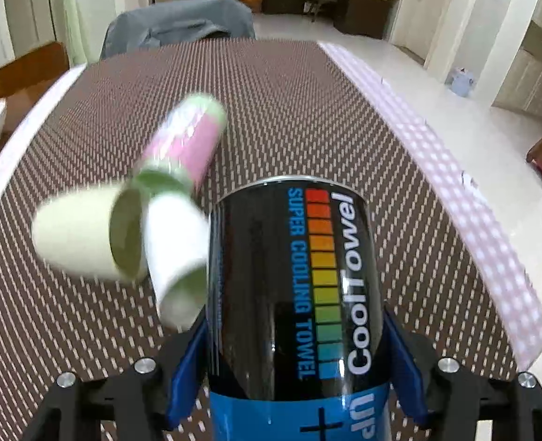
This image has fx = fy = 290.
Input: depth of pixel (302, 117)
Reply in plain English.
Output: Pixel (302, 117) appears at a camera distance of 15.2 inches.
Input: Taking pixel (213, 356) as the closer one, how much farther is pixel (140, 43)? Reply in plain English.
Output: Pixel (140, 43) sits deeper in the scene than pixel (213, 356), by 24.5 inches.
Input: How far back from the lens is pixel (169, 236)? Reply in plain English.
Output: From the viewpoint of this photo, pixel (169, 236) is 7.5 inches away.
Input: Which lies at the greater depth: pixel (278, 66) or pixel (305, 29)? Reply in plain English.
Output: When pixel (278, 66) and pixel (305, 29) are compared by camera distance, the farther is pixel (305, 29).
